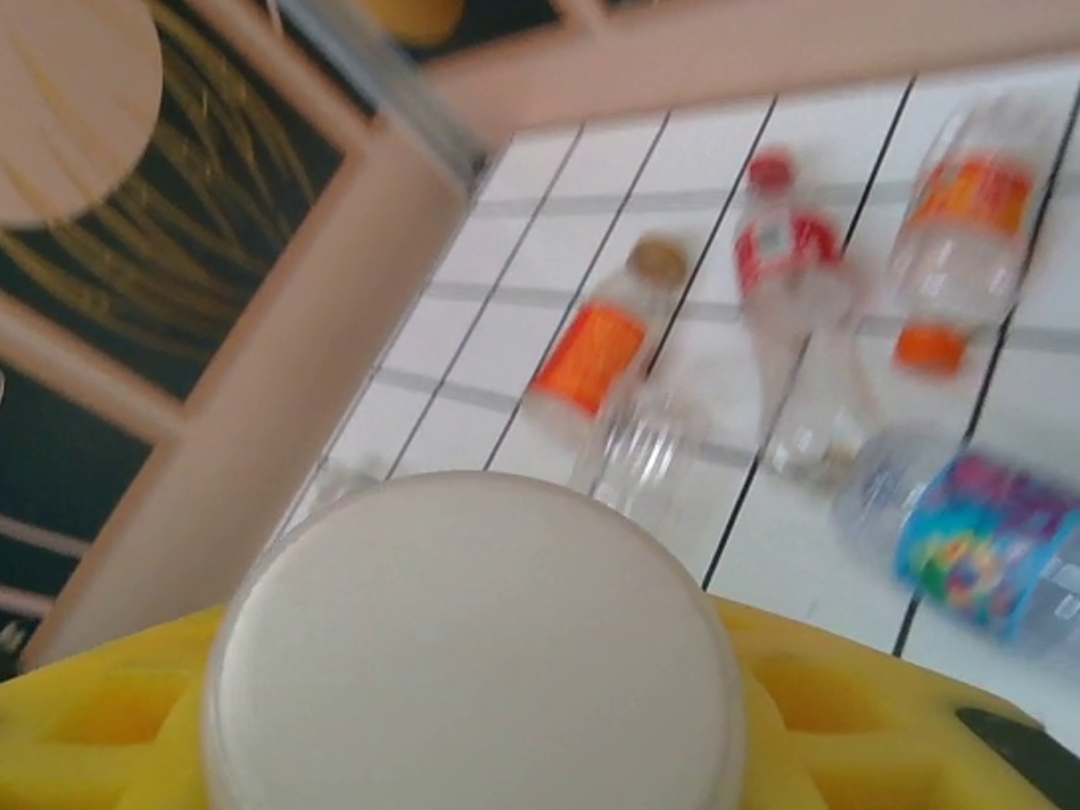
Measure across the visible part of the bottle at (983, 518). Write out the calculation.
Physical size ≈ 6.3 cm
Edge pixels: (947, 607), (1006, 462)
Size in the image = √((1006 - 947)² + (607 - 462)²) = 157 px
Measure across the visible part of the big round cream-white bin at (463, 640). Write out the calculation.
Physical size ≈ 4.1 cm
Edge pixels: (217, 641), (727, 641)
Size in the image = 727 - 217 = 510 px
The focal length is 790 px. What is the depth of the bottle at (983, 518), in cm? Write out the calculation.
Distance from the camera = focal length · physical size / size in the image = 790 · 6.3 / 157 = 31.7 cm
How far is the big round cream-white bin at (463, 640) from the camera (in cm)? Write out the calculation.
Distance from the camera = focal length · physical size / size in the image = 790 · 4.1 / 510 = 6.4 cm
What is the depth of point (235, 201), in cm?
75.1
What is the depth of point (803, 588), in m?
0.399
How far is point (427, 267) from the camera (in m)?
0.808
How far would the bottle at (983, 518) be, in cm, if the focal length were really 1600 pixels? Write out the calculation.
Distance from the camera = focal length · physical size / size in the image = 1600 · 6.3 / 157 = 64.2 cm
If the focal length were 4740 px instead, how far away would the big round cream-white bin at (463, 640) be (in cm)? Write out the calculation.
Distance from the camera = focal length · physical size / size in the image = 4740 · 4.1 / 510 = 38.1 cm
